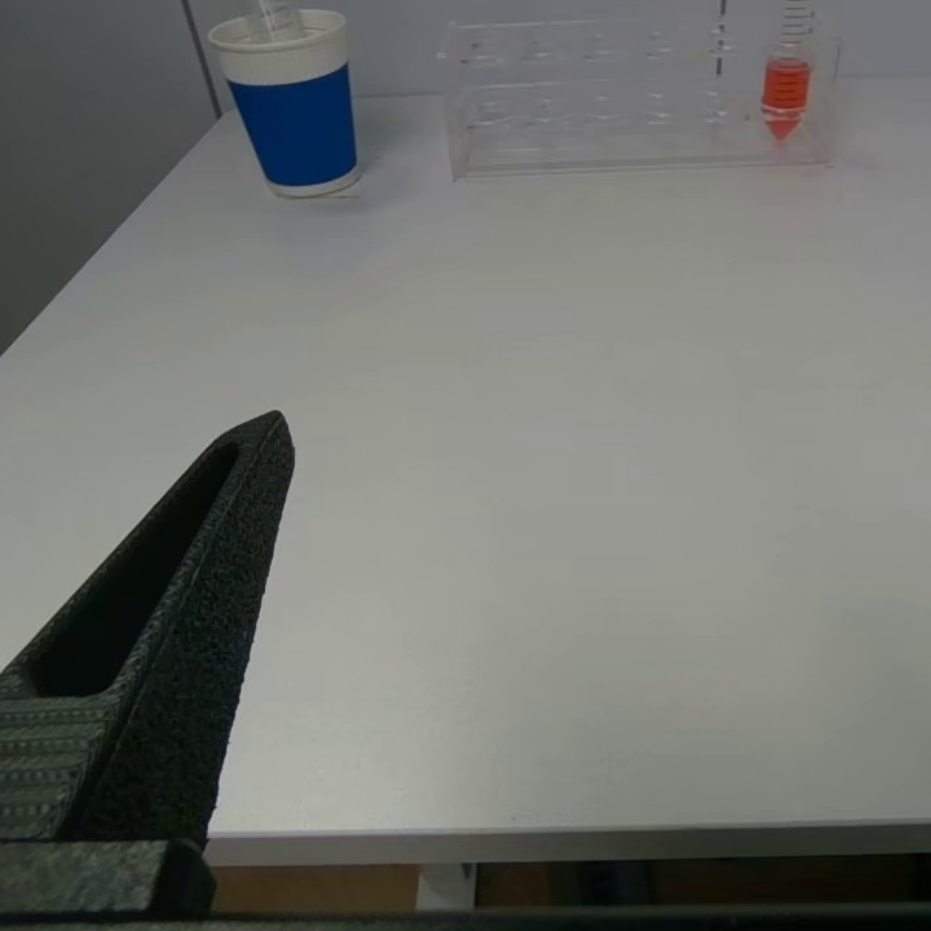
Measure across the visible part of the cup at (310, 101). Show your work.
Physical size ≈ 6.5 cm
Edges: (240, 111), (350, 97)
Apparent size = sqrt((350 - 240)^2 + (111 - 97)^2) = 111 px
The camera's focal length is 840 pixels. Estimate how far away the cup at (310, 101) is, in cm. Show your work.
Distance = focal length * physical size / apparent size = 840 * 6.5 / 111 = 49.2 cm
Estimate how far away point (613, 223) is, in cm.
47.9
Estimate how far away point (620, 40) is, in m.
0.647
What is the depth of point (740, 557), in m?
0.285
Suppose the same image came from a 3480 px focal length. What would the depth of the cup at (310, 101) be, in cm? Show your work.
Distance = focal length * physical size / apparent size = 3480 * 6.5 / 111 = 203.8 cm
